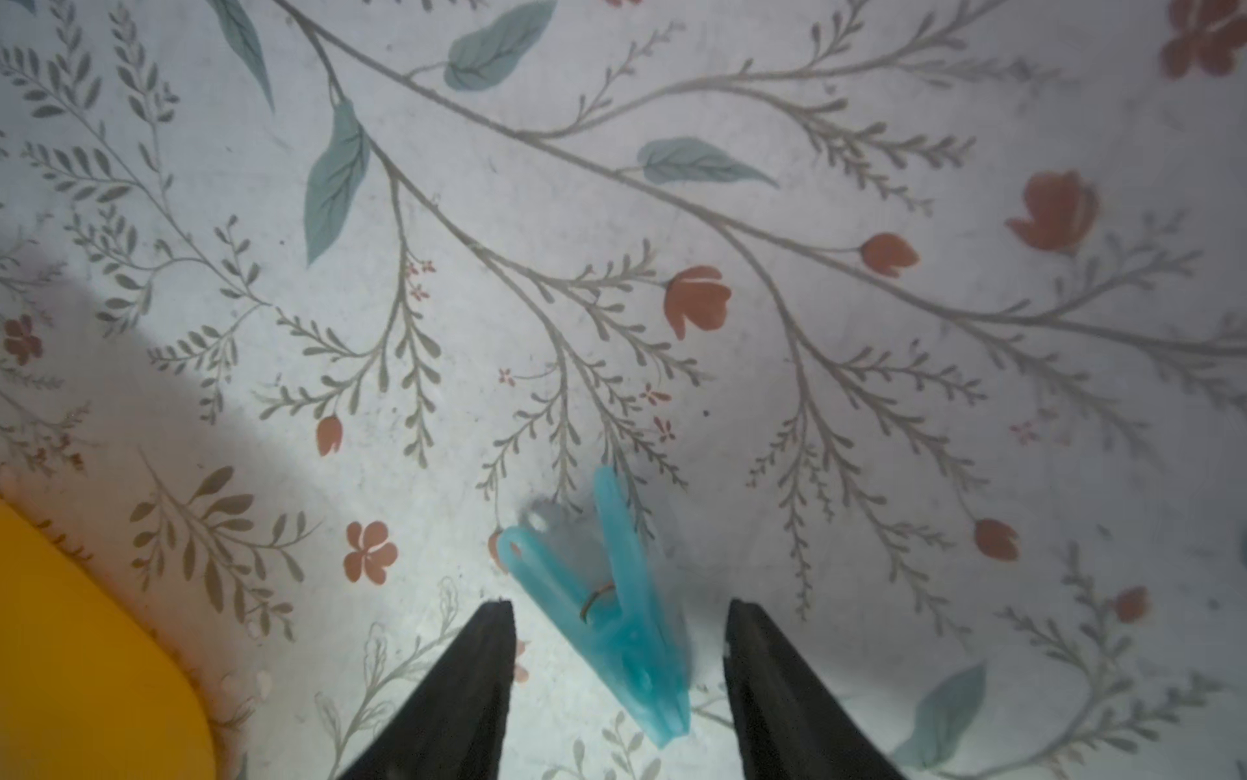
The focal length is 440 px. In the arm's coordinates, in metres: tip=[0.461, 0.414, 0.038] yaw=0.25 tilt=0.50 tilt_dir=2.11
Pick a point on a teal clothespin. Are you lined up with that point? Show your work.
Teal clothespin: at (640, 640)
Going straight down, the gripper lands at: (624, 618)
Gap right in the image ≈ 0.003 m
Gap up in the image ≈ -0.004 m
Image right, in the arm's axes = (cos(yaw), sin(yaw)) = (cos(0.25), sin(0.25)) = (0.969, 0.247)
Image up, in the arm's axes = (-sin(yaw), cos(yaw)) = (-0.247, 0.969)
Move = gap right × image right + gap up × image up = 0.003 × (0.969, 0.247) + (-0.004) × (-0.247, 0.969) = (0.004, -0.003) m
Goal = tip + move = (0.461, 0.414) + (0.004, -0.003) = (0.465, 0.411) m
Length of the move = √(0.004² + (-0.003)²) = 0.005 m
Lined up (within 0.02 m)? 0.005 < 0.02, so yes
